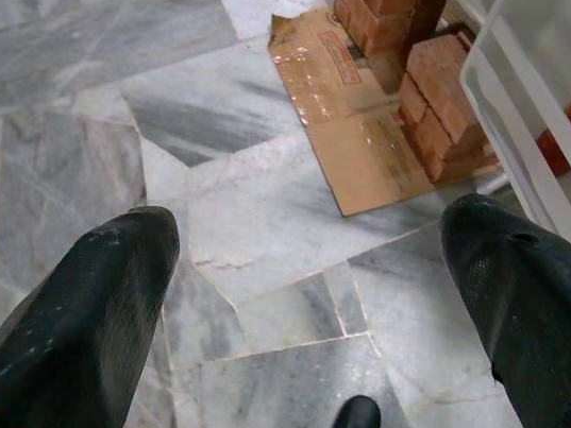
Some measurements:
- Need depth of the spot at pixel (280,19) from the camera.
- 107 centimetres
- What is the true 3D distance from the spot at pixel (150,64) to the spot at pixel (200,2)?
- 24 centimetres
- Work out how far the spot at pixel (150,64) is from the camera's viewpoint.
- 104 centimetres
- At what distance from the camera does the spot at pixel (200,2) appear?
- 113 centimetres
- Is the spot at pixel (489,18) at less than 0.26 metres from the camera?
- no
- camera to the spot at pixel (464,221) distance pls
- 9 centimetres
